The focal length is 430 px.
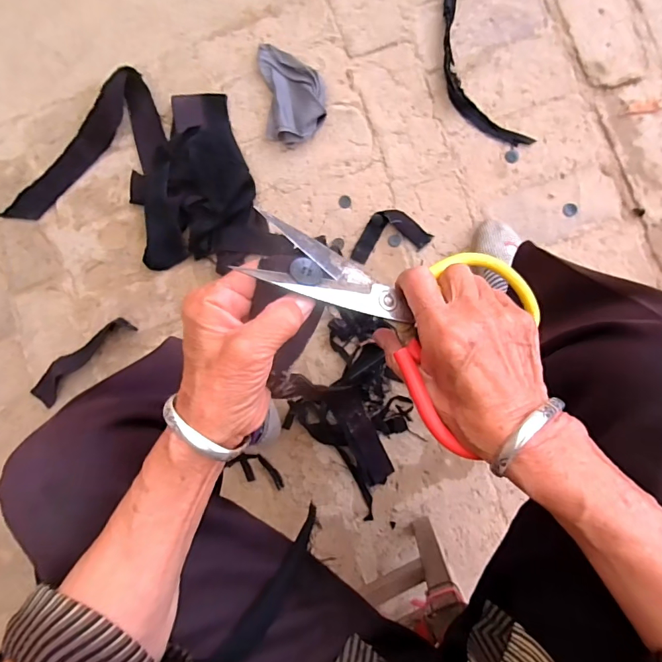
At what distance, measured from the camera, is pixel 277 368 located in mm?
272

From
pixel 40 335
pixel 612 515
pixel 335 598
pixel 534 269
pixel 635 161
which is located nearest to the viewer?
pixel 612 515

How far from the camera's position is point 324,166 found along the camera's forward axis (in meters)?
0.76

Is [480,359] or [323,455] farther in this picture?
[323,455]

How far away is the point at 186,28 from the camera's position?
0.80 metres

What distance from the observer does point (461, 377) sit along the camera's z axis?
25.3 cm

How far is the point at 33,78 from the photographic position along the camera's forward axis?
2.687 feet

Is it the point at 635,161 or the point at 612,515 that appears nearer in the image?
the point at 612,515

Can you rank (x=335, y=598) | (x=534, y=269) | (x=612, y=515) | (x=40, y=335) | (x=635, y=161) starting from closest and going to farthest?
(x=612, y=515) < (x=335, y=598) < (x=534, y=269) < (x=635, y=161) < (x=40, y=335)

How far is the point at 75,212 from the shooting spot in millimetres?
801

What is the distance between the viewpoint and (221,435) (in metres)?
0.25

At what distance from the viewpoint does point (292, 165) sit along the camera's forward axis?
2.496 ft

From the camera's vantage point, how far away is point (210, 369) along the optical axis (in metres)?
0.25

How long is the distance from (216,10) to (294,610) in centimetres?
95.7

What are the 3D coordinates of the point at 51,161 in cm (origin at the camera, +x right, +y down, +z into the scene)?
(-53.2, -32.4, 81.6)

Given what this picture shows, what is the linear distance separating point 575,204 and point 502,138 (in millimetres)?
165

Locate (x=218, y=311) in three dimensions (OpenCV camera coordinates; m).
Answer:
(-0.065, -0.011, 0.249)

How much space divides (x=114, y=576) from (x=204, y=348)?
5.87 inches

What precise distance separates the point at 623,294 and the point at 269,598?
0.38 metres

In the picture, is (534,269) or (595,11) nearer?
(534,269)

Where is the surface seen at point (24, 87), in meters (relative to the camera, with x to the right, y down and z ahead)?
(-0.587, -0.466, 0.818)

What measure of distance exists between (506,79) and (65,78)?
80.7cm

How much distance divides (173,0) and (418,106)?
517mm
